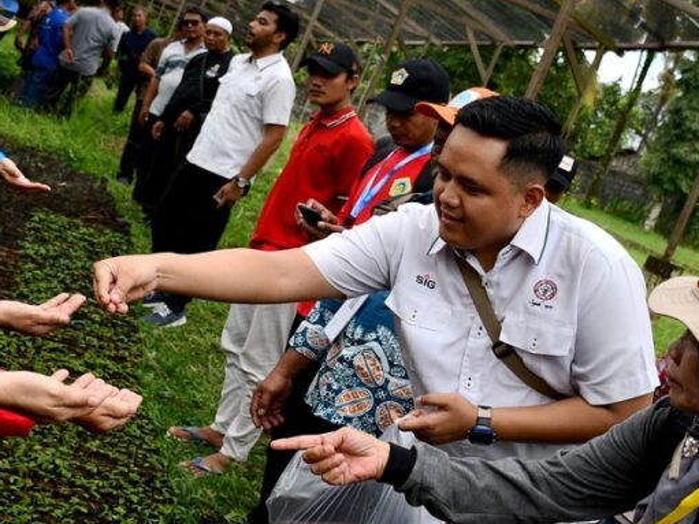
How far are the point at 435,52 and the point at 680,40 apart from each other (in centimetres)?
1217

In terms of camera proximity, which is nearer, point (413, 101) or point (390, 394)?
point (390, 394)

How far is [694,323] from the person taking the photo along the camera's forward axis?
1819mm

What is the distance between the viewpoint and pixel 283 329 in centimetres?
438

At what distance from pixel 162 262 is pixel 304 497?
2.24ft

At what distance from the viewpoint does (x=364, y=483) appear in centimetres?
240

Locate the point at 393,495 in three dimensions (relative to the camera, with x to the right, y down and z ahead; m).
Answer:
(0.11, 0.58, 2.39)

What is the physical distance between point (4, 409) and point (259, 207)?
9069 mm

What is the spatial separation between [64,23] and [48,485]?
28.7ft

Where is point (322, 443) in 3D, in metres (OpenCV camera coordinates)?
(-0.06, 0.39, 2.09)

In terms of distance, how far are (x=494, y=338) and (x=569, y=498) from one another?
1.40 ft

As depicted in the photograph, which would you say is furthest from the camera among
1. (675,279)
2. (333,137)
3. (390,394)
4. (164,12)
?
(164,12)

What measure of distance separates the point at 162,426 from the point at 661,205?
3244 cm

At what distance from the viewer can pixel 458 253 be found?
8.17ft

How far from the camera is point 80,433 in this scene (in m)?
4.31

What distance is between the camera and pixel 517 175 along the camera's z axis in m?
2.38

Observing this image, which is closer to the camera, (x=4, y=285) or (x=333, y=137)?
(x=333, y=137)

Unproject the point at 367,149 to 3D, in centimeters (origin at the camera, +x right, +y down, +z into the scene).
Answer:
(8, -54, 459)

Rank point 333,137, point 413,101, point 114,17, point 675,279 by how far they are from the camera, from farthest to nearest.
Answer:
point 114,17 → point 333,137 → point 413,101 → point 675,279

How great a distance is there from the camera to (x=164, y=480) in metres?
4.15

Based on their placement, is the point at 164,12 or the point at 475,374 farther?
the point at 164,12

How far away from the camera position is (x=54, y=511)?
3601 mm

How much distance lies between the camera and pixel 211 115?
5.97 meters
